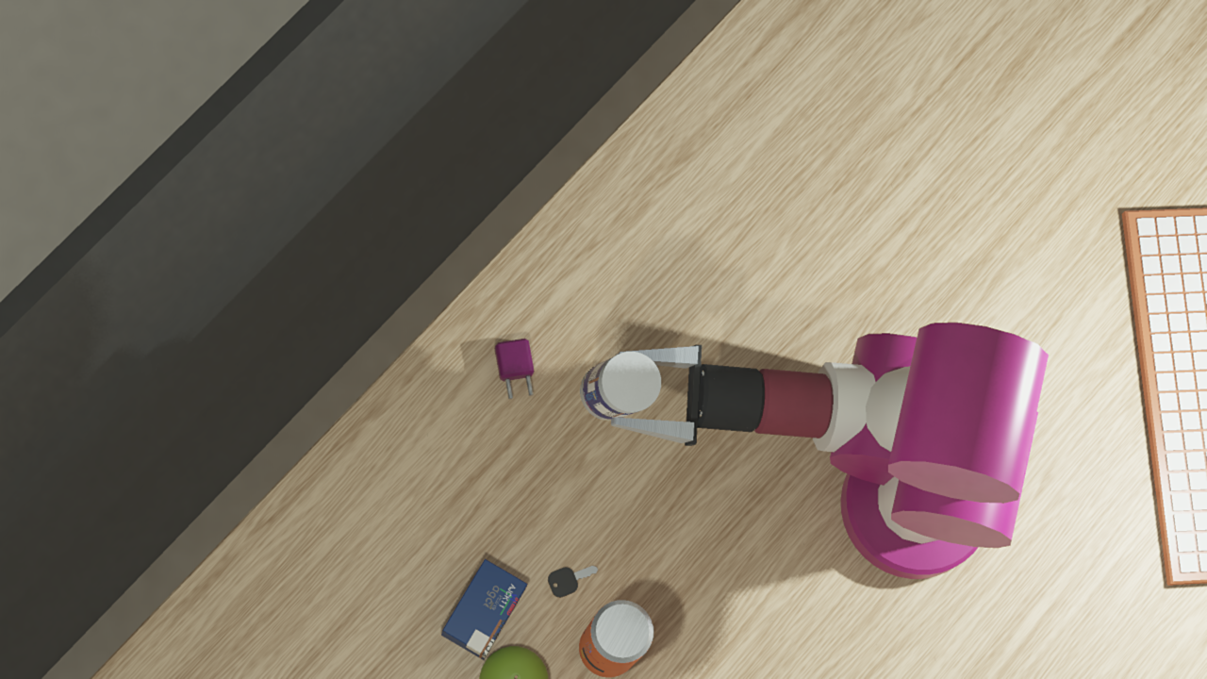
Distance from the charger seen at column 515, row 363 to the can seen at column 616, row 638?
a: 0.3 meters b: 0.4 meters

a: 0.3 meters

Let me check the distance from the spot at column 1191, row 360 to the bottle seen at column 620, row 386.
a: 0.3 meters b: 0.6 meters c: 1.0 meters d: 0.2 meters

b: 0.6 meters

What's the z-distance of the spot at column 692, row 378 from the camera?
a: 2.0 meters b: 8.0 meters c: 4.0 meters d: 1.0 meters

a: 2.0 meters

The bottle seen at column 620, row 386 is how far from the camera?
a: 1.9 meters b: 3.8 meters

a: 1.9 meters

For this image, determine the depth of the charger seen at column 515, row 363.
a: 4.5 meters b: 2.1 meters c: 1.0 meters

b: 2.1 meters

